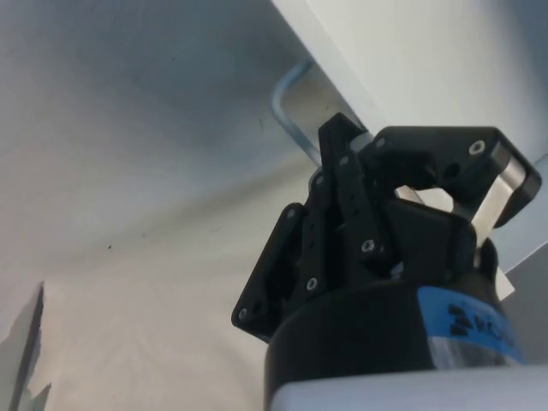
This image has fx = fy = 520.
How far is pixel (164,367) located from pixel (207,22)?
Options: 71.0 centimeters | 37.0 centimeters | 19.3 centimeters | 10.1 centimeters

37.0 centimeters

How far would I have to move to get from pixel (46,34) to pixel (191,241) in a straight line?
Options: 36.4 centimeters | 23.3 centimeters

23.3 centimeters

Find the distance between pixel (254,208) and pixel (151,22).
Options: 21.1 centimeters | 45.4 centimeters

21.1 centimeters

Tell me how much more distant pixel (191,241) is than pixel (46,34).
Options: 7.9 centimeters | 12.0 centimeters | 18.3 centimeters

12.0 centimeters

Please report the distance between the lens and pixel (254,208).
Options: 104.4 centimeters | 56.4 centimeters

56.4 centimeters

